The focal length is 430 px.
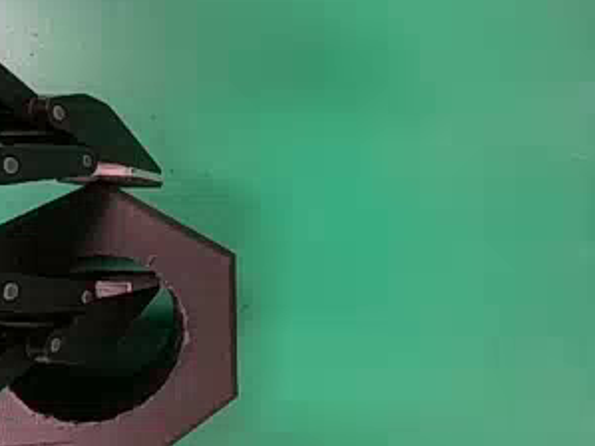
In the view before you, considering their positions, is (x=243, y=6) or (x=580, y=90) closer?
(x=243, y=6)

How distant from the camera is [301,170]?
1.003 feet

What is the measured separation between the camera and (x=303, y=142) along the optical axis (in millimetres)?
307

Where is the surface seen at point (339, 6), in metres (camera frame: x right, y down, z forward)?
(0.032, -0.162, 0.321)

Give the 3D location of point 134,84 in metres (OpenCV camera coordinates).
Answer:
(-0.104, -0.089, 0.287)

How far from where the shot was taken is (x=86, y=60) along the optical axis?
0.282 m

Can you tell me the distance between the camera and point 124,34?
0.944 feet

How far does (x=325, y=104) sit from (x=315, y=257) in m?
0.111

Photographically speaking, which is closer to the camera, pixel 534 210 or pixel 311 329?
pixel 311 329

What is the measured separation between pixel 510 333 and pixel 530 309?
0.091 ft

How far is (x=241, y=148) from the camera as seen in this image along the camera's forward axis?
0.978ft

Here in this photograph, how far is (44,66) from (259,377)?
238mm

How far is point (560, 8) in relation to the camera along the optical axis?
1.216 ft

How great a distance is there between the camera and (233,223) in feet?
0.963

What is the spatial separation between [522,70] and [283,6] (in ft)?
0.686

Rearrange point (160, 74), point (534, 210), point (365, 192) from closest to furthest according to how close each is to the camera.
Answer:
point (160, 74), point (365, 192), point (534, 210)

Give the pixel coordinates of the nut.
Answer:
(209, 331)

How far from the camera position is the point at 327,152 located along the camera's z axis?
0.311 meters
